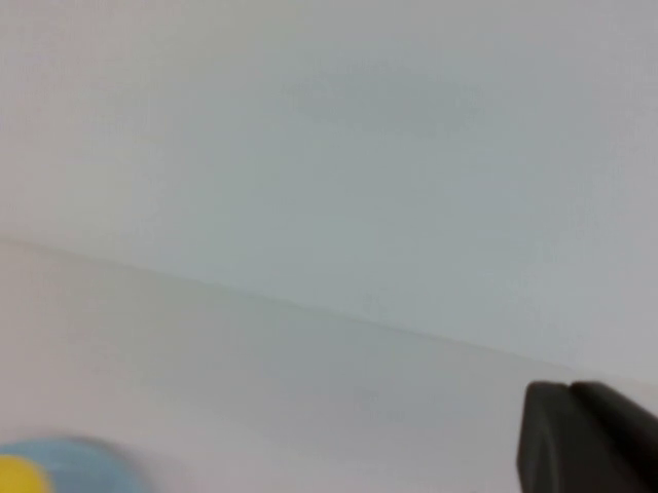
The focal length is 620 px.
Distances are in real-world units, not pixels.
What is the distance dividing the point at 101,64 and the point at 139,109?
47 millimetres

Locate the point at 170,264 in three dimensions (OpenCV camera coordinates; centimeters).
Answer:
(-15.6, 1.1, 64.5)

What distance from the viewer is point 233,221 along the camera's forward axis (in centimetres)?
59.3

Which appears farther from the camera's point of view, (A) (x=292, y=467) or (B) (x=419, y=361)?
(B) (x=419, y=361)

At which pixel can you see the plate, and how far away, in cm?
(87,462), 47.0 cm

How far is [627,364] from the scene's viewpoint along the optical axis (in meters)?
0.58

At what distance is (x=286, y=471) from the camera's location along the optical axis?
0.48 m

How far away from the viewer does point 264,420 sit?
20.32 inches

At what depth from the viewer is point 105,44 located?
0.52 m

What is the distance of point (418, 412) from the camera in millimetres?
533

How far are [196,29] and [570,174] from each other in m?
0.31

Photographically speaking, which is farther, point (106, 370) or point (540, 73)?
point (106, 370)

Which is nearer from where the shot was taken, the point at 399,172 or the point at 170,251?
the point at 399,172

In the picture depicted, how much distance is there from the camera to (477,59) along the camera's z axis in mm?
452

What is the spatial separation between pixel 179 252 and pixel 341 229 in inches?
6.95

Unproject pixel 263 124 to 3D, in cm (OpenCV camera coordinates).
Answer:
(-4.8, -10.9, 52.5)

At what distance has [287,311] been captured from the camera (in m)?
0.61

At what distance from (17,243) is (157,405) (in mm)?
272

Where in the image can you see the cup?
[15,479]
